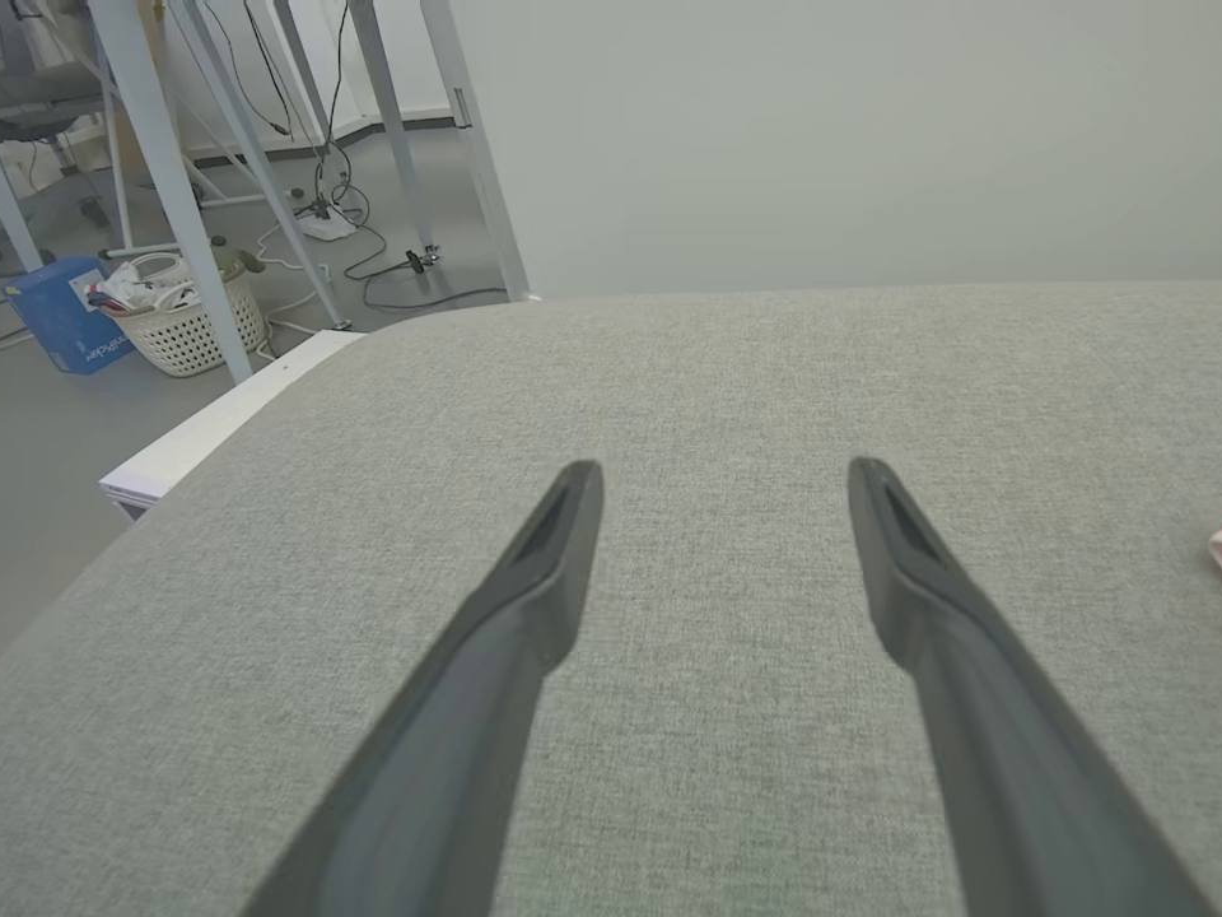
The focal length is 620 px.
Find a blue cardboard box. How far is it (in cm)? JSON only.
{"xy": [64, 316], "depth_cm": 119.7}
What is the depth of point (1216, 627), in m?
0.178
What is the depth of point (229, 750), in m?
0.188
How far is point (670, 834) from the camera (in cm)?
15.7
